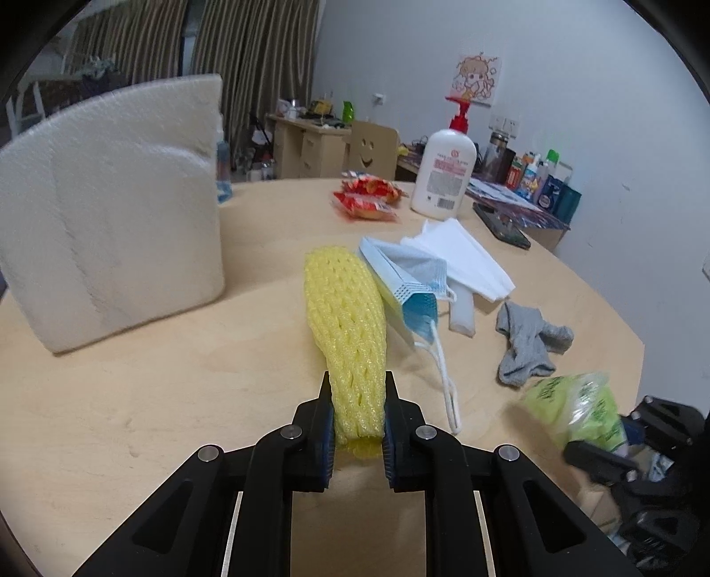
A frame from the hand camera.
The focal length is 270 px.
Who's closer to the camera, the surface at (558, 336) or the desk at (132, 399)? The closer one is the desk at (132, 399).
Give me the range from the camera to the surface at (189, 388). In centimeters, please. Its depth is about 13.4 centimeters.
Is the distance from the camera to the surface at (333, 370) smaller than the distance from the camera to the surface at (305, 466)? No
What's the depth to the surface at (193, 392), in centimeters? Depth: 13.3 centimeters.
